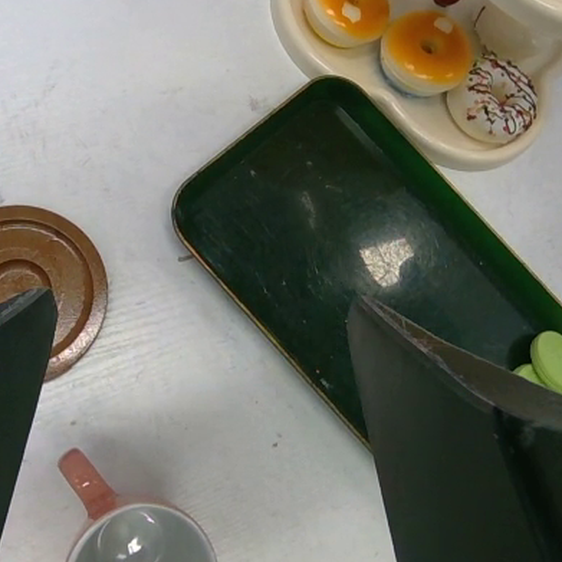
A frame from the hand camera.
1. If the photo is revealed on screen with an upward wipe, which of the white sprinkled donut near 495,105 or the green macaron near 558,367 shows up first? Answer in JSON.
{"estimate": "the green macaron"}
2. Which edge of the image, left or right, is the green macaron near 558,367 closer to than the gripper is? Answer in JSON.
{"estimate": "right"}
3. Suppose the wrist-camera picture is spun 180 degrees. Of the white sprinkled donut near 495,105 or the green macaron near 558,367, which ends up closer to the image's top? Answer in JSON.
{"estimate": "the green macaron"}
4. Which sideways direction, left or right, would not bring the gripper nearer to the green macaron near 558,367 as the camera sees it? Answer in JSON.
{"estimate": "left"}
